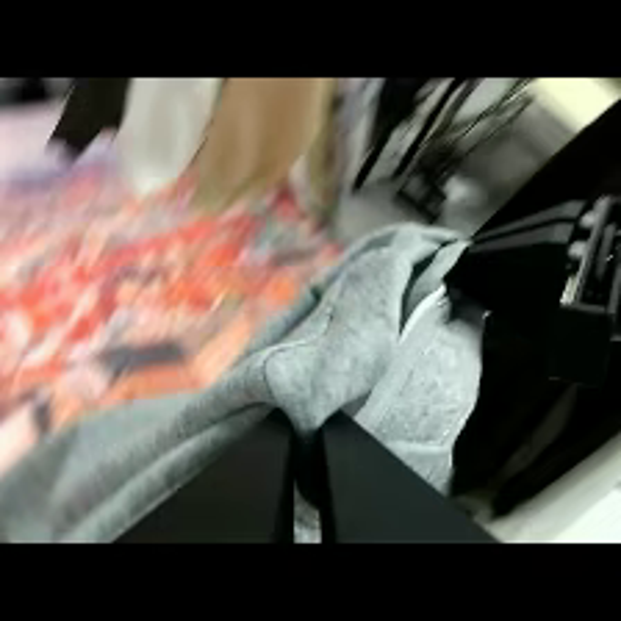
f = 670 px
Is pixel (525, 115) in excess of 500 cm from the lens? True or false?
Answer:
false
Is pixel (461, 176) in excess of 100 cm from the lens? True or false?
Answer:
true
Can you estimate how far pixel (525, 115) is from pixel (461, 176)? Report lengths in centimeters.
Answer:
27
